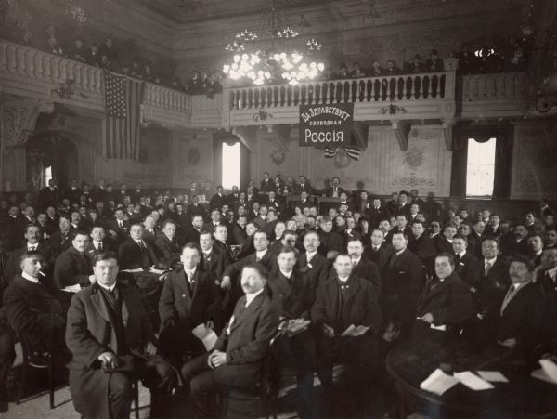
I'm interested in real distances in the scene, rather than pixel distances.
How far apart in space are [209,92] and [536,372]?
14537mm

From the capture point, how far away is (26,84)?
34.6 feet

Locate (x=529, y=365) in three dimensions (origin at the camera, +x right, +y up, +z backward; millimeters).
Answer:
(1967, -1222, -3348)

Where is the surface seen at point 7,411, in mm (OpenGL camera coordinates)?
(-2701, -2011, -4266)

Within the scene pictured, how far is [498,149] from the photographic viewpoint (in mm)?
14258

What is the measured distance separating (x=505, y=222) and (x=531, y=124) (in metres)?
5.64

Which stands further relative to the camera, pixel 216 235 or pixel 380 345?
pixel 216 235

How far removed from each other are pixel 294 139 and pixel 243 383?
14.2 m

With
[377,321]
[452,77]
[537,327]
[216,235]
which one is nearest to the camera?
[537,327]

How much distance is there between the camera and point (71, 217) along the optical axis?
988 cm

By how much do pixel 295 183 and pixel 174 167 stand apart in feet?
21.2

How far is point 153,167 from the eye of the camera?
18484 millimetres

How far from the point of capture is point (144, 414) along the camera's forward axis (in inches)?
168

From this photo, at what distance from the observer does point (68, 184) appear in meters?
15.7

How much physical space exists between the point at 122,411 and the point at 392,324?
9.76 feet

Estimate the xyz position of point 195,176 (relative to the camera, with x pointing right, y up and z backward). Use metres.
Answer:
(-3.71, 1.45, -19.06)

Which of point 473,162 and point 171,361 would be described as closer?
point 171,361

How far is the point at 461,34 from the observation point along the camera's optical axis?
14531 millimetres

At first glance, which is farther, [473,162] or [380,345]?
[473,162]

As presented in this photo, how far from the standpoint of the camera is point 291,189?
50.0 ft

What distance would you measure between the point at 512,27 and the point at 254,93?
8.62m

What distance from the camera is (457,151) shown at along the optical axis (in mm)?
14672

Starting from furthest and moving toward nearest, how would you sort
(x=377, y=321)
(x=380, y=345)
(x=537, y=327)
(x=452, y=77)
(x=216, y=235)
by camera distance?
(x=452, y=77)
(x=216, y=235)
(x=380, y=345)
(x=377, y=321)
(x=537, y=327)
